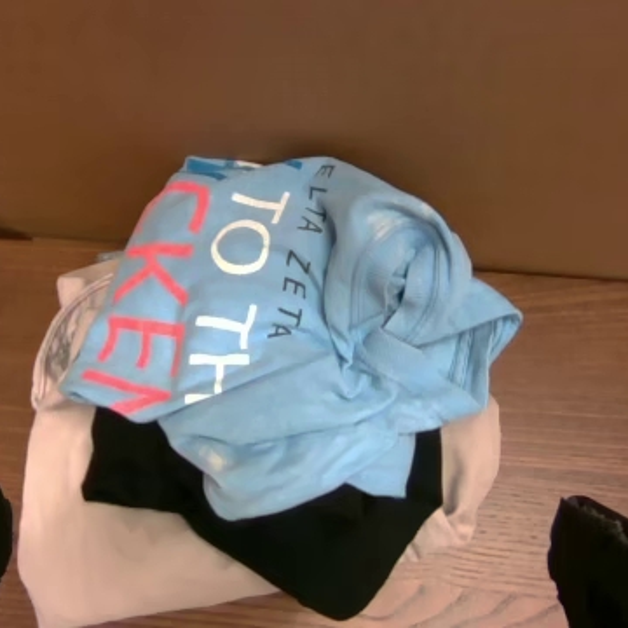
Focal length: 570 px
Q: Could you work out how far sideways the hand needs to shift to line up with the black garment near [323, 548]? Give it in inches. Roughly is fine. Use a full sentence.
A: Compared with the fingertips, the black garment near [323, 548] sits off to the side by 1 in right.
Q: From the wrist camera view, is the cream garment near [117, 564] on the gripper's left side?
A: Yes
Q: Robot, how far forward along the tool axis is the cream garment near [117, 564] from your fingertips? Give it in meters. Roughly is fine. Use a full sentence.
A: In the gripper's forward direction, the gap from the tips to the cream garment near [117, 564] measures 0.17 m.
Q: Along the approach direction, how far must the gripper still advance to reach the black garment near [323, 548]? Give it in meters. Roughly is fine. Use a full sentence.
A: Along the tool axis, the black garment near [323, 548] sits beyond the tool tip by 0.16 m.
